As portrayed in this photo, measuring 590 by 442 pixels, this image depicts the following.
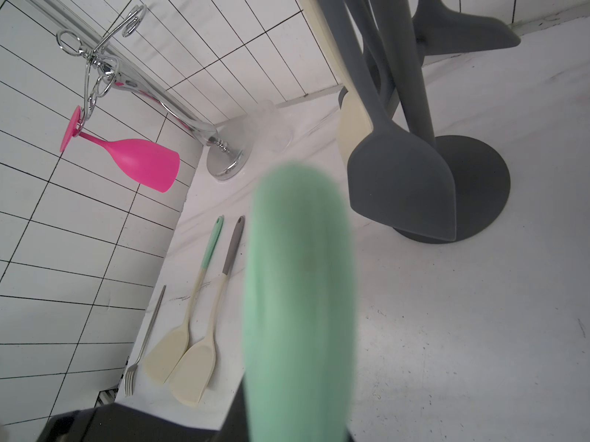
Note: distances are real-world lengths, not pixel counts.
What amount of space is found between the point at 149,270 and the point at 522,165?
802 mm

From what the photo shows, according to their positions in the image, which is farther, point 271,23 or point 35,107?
point 35,107

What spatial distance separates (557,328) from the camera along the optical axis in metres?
0.232

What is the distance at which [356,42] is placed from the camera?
0.130 meters

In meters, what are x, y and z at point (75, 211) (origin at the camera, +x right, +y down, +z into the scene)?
(-0.511, -0.020, 0.549)

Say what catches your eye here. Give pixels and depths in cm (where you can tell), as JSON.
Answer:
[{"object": "mint green handle", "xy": [298, 287]}, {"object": "fork", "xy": [131, 375], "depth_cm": 54.5}]

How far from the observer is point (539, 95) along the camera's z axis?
11.84 inches

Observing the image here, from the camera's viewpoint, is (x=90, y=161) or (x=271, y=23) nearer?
(x=271, y=23)

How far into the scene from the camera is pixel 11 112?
1.520 ft

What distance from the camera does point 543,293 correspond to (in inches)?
9.63

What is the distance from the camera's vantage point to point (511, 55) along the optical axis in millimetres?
332

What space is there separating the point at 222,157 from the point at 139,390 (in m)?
0.524

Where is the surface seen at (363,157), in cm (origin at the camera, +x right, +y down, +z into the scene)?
(5.6, -5.0, 21.0)

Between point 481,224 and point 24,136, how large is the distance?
0.804 metres

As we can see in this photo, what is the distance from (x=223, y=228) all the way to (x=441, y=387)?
17.51 inches

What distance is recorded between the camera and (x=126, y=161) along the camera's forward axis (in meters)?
0.433

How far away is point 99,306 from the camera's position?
23.30 inches

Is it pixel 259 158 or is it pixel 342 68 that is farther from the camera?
pixel 259 158
